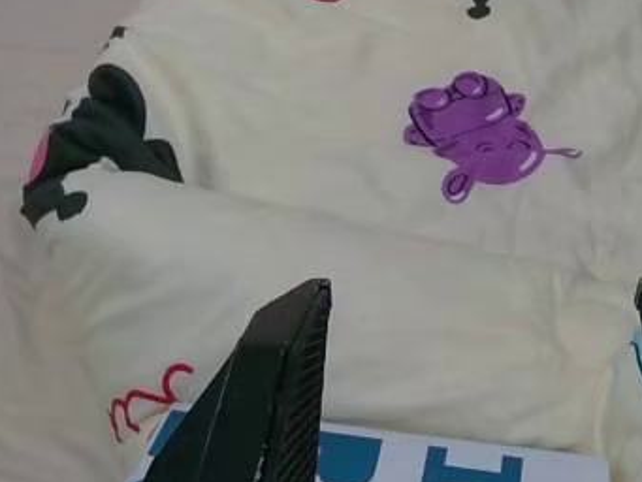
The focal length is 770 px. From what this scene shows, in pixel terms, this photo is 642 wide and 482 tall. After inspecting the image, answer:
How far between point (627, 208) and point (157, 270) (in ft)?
0.879

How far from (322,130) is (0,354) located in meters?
0.227

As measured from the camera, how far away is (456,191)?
45.0cm

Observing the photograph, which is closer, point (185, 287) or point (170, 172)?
point (185, 287)

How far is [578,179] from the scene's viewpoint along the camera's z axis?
0.452m

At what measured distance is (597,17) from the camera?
553 mm

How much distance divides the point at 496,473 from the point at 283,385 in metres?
0.244

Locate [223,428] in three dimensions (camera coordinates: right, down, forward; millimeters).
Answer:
(-10, 19, 80)

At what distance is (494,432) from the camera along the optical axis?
316 millimetres

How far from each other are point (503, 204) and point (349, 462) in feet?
0.626

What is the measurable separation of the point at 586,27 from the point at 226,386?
1.758 ft

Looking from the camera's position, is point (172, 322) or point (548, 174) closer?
point (172, 322)

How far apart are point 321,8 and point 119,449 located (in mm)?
341

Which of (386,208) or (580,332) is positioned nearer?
(580,332)

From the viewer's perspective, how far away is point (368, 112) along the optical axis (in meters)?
0.499

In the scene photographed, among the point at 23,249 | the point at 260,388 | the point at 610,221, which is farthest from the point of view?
the point at 23,249

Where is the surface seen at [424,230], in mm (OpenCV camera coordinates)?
(59, -6, 429)

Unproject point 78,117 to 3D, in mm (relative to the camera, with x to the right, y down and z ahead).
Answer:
(-147, -76, 484)

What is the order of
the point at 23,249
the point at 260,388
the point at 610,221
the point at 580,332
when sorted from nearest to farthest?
1. the point at 260,388
2. the point at 580,332
3. the point at 610,221
4. the point at 23,249

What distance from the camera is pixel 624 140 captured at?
474mm

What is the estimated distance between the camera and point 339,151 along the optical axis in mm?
476

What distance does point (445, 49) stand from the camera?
538mm

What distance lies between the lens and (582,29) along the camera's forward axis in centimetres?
54.4
